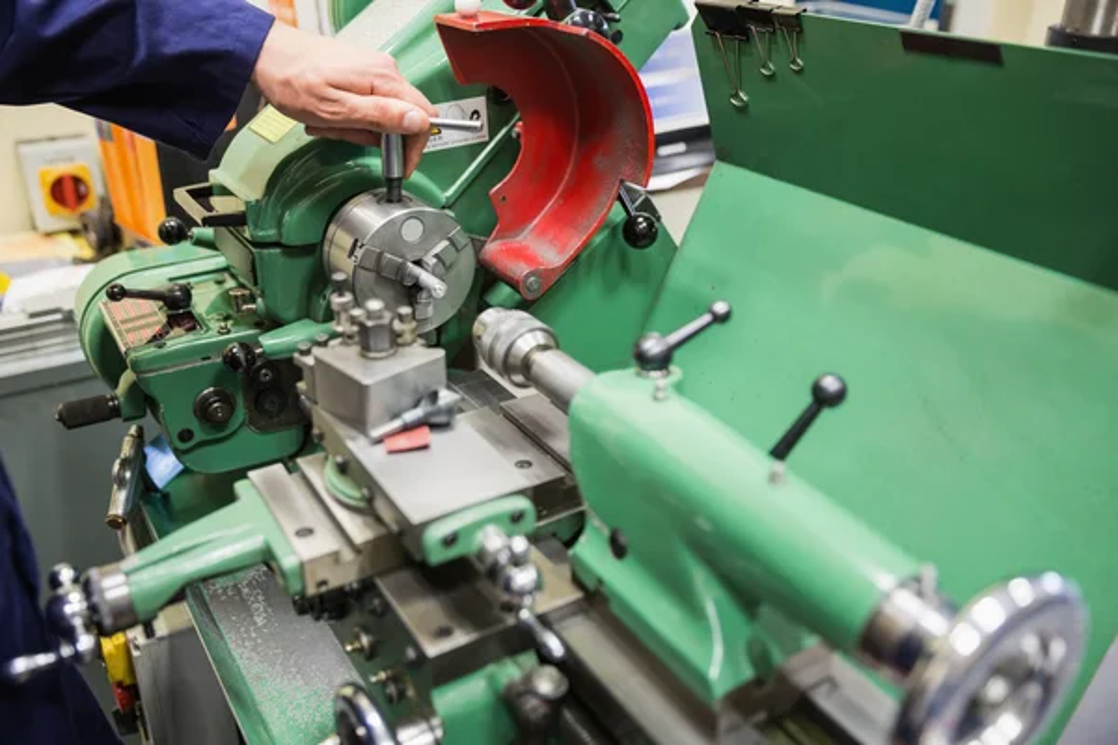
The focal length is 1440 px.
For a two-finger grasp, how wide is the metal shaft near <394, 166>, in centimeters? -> Approx. 1.9 cm
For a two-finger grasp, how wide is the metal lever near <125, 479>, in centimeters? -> Approx. 2.7 cm
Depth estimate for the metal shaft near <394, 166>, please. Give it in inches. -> Approx. 51.3 in
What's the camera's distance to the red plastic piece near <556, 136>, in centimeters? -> Approx. 146.5 cm
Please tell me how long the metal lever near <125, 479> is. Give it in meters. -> Approx. 0.108 m
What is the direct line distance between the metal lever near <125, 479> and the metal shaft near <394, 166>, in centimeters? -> Approx. 44.0 cm
